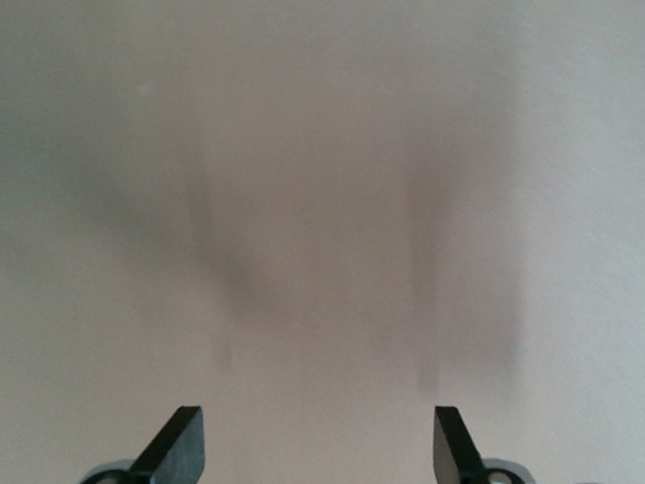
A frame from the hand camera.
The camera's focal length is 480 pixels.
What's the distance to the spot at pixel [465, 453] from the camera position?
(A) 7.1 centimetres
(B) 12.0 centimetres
B
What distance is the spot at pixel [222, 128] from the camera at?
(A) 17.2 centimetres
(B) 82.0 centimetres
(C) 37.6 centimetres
A
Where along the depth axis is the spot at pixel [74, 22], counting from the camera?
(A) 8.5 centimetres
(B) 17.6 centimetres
B
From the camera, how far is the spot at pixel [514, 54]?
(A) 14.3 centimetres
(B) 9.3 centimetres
A
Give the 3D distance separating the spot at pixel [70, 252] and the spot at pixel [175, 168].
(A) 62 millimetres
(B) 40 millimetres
A
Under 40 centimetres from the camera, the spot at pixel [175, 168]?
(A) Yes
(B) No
A
